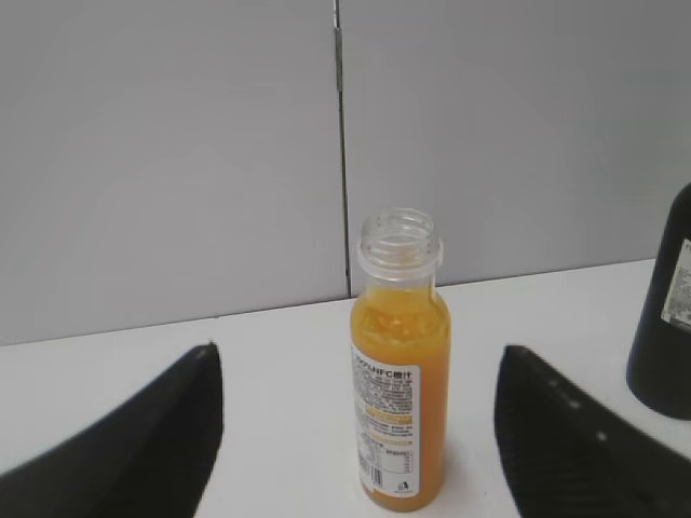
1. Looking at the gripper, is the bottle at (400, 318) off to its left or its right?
From what I can see, right.
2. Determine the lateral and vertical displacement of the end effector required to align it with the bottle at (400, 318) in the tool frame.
Move the gripper 0.9 inches right and 2.0 inches down.
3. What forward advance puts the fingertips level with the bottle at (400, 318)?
Around 4.7 inches forward.
